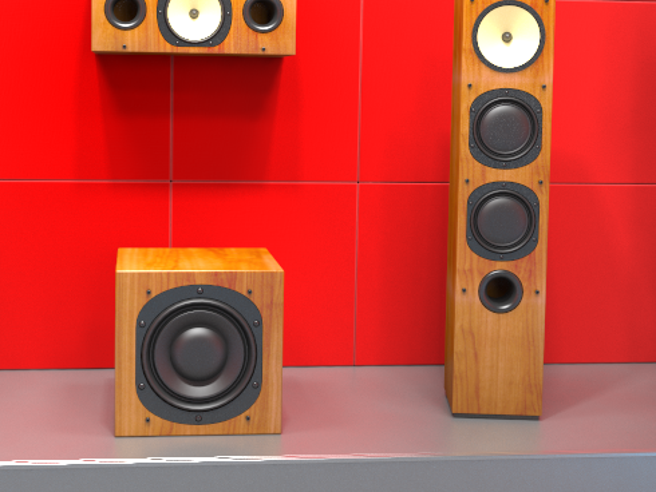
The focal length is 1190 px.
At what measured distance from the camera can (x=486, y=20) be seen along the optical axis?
8.70ft

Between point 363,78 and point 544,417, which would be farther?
point 363,78

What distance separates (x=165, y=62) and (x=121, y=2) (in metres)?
0.19

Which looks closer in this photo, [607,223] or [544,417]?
[544,417]

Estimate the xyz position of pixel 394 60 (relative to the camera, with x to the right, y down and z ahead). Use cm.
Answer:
(18, -49, 315)

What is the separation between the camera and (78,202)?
3.07 meters

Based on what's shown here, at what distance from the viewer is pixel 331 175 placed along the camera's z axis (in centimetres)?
317

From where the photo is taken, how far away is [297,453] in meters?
2.47

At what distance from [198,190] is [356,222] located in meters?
0.43

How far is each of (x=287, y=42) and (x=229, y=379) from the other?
0.85 meters

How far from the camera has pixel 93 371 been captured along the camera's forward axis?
3118 millimetres

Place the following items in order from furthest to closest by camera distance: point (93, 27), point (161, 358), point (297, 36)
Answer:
point (297, 36)
point (93, 27)
point (161, 358)

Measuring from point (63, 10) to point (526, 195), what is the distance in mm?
1265

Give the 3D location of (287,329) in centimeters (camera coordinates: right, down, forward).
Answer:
(-11, 22, 320)

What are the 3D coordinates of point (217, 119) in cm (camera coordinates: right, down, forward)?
(-29, -33, 310)

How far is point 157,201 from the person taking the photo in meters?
3.10

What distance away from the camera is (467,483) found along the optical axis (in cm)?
250

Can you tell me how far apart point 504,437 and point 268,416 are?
0.51 metres

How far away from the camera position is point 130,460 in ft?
7.83

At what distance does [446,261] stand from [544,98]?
71cm

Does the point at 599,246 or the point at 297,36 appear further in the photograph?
the point at 599,246

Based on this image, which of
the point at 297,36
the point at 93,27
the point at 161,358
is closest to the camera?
the point at 161,358

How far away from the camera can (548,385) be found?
310 centimetres
